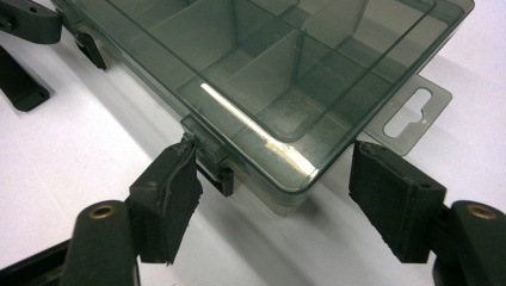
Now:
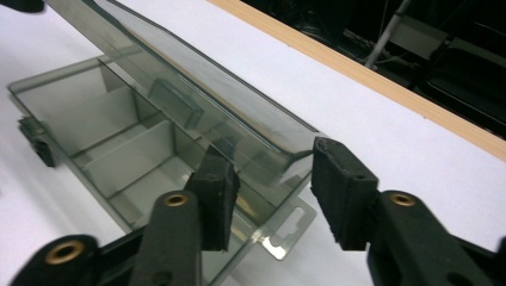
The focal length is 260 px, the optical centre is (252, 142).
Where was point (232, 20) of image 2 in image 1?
out of view
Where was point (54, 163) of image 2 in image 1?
[105, 64]
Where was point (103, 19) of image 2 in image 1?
out of view
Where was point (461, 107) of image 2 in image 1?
out of view
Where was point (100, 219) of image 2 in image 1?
[160, 121]
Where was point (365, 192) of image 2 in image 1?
on the gripper
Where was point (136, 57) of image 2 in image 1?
out of view
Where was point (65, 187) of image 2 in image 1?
[119, 90]
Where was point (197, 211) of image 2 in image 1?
on the gripper
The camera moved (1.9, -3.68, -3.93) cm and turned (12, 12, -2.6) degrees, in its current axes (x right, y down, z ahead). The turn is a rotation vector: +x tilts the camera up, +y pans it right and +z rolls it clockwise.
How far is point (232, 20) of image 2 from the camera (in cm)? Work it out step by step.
Match in image 1: out of view, so can't triangulate
Estimated depth ≈ 39.3 cm
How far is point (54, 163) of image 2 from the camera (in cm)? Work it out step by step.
Match in image 1: (105, 64)
Lens distortion: small
Without the rotation = (105, 64) rotated by (-12, -12, 2.6) degrees = (35, 105)
Shift in y = 105 - 163 = -58 px
Pixels from centre = 105 - 142 = -37 px
Depth = (focal length * move down - pixels from centre * move ahead) / shift = (260 * (-3.68) - (-37) * (-3.93)) / (-58) = (-956.8 - 145.41) / (-58) = -1102.21 / (-58) = 19.0 cm
